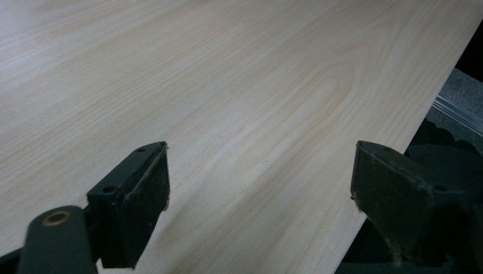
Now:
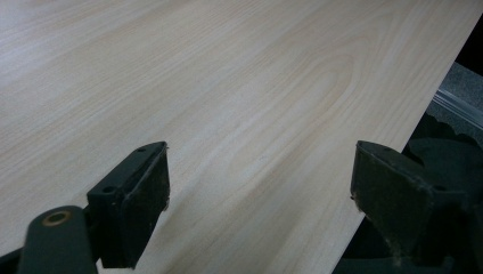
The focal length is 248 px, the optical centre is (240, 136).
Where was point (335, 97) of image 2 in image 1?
[336, 103]
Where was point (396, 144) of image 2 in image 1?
[397, 148]
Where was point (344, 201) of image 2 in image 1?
[345, 205]
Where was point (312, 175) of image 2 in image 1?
[314, 179]
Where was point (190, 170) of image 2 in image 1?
[195, 173]
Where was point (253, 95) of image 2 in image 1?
[256, 100]
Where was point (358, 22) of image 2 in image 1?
[359, 29]
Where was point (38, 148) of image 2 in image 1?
[46, 150]
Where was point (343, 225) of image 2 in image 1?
[344, 229]
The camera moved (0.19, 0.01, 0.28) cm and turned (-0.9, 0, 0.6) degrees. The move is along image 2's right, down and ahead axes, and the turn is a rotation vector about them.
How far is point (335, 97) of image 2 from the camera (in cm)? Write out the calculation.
Match in image 1: (336, 103)
Lens distortion: small
Corrected for the turn = (336, 103) rotated by (0.9, 0, -0.6) degrees = (336, 98)
Disparity in x = 336 - 335 = 1 px, too small to triangulate
Estimated depth ≈ 16.0 cm
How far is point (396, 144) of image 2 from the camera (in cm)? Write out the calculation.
Match in image 1: (397, 148)
Lens distortion: small
Corrected for the turn = (397, 148) rotated by (0.9, 0, -0.6) degrees = (397, 142)
Disparity in y = 142 - 144 = -2 px, too small to triangulate
Estimated depth ≈ 15.0 cm
